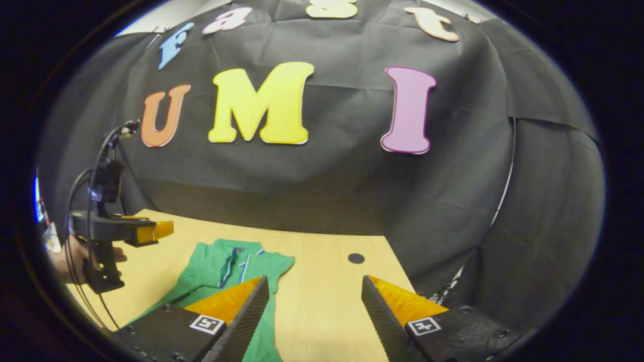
**Question:** How far does the spot at pixel (217, 308) lie from the point of view of this shot?
**Answer:** About 7.5 centimeters.

**Question:** So how far away from us is the spot at pixel (282, 246) in this picture?
**Answer:** About 57.0 centimeters.

**Question:** depth of the spot at pixel (370, 300)
**Answer:** About 10.7 centimeters.

**Question:** depth from camera for the spot at pixel (300, 169)
**Answer:** About 55.8 centimeters.

**Question:** Give me the depth of the spot at pixel (247, 287).
**Answer:** About 11.0 centimeters.

